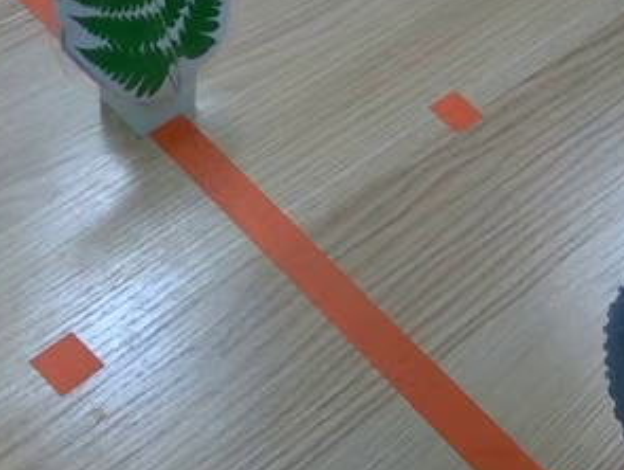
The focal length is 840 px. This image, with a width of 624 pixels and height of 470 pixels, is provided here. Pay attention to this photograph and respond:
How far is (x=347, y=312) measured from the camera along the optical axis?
1.076ft

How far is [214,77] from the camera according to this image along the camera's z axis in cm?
38.3

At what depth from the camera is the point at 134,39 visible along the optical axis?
32.1 centimetres

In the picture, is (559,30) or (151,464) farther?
(559,30)

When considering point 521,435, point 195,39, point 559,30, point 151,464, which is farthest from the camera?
point 559,30

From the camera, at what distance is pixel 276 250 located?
338 millimetres

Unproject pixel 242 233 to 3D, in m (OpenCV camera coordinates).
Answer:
(-0.029, 0.000, 0.341)

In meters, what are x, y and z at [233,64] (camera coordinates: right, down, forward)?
(-0.037, -0.079, 0.389)

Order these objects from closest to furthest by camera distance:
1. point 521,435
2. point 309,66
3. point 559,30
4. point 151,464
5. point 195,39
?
point 151,464, point 521,435, point 195,39, point 309,66, point 559,30

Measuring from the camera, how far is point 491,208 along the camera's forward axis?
0.365 metres

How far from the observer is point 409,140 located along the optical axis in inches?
14.89

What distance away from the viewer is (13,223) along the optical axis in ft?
1.074

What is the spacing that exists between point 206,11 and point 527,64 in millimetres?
164

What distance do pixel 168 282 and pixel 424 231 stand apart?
4.27 inches

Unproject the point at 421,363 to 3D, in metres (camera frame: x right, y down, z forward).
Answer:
(0.041, 0.049, 0.321)

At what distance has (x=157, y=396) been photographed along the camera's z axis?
29.8 centimetres

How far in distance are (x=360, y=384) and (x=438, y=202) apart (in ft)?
0.305

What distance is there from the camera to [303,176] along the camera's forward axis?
36.0 cm

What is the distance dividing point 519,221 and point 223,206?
12.5 centimetres

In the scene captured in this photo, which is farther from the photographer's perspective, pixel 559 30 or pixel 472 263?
pixel 559 30

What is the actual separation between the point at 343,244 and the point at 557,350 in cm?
9.2

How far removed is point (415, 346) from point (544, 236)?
0.262ft

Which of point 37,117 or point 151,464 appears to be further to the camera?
point 37,117
